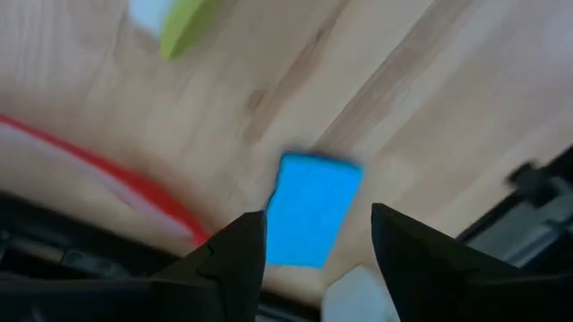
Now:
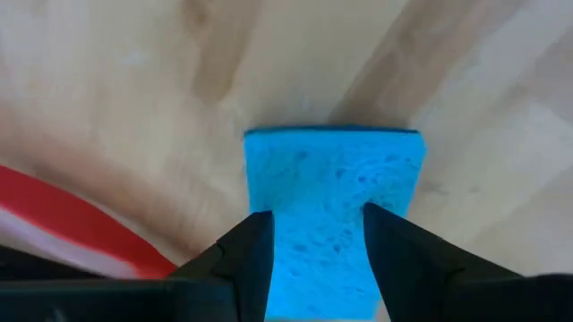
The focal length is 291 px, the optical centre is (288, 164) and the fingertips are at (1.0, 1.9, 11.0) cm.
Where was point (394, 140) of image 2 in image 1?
[346, 170]
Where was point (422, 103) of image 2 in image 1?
[347, 149]
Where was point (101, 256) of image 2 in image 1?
[169, 219]
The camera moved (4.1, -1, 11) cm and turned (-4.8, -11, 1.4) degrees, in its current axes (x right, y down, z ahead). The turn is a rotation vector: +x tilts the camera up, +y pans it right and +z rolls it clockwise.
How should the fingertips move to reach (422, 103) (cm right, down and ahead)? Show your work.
In image 1: (347, 149)
Lens distortion: small, but the shift is too small to rely on once the turn is undone
Depth ≈ 10.4 cm
Right of the camera = (x − centre x) × depth ÷ focal length = (422 − 288) × 10.4 ÷ 291 = 4.8 cm
Down from the camera = (y − centre y) × depth ÷ focal length = (103 − 164) × 10.4 ÷ 291 = -2.2 cm
Offset = (right, down, depth) − fingertips = (4.8, -2.2, 10.4) − (1.0, 1.9, 11.0) = (3.8, -4.1, -0.6) cm
Between the fingers? no
